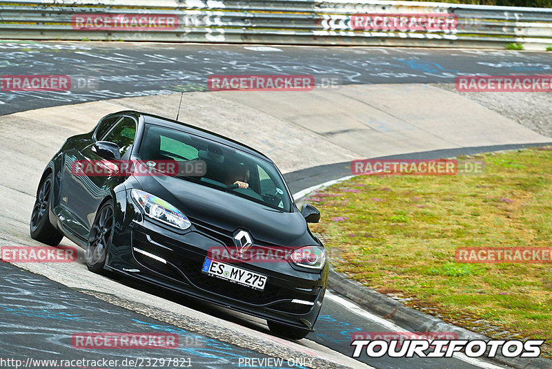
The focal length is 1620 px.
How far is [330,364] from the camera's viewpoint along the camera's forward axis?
11.3 meters

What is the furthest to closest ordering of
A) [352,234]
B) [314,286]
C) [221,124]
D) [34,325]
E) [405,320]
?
[221,124]
[352,234]
[405,320]
[314,286]
[34,325]

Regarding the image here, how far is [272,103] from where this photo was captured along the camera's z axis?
39.2 metres

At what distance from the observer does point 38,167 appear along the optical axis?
81.1ft

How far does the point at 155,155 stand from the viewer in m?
14.8

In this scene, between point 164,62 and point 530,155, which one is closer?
point 530,155

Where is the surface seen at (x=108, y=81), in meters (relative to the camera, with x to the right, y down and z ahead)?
(-3.95, -2.44, 38.16)

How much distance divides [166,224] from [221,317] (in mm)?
1434

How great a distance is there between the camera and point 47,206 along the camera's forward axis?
16781mm

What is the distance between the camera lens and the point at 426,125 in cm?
4091

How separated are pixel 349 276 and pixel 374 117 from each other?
2181 cm

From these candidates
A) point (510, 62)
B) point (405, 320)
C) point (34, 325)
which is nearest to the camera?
point (34, 325)

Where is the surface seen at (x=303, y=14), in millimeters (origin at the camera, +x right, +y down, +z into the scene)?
(934, -5662, 54000)

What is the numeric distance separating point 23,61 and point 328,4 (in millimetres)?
17489

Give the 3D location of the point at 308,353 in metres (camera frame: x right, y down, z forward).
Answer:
(0.24, 1.25, 11.98)

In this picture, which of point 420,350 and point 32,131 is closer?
point 420,350

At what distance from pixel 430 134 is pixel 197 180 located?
25.7m

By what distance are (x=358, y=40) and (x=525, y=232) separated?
34.3 meters

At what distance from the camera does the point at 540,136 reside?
42687 mm

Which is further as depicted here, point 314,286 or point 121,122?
point 121,122

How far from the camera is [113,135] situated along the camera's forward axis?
1633 cm

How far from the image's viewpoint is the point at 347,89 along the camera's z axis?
145ft

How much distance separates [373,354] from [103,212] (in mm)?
2629
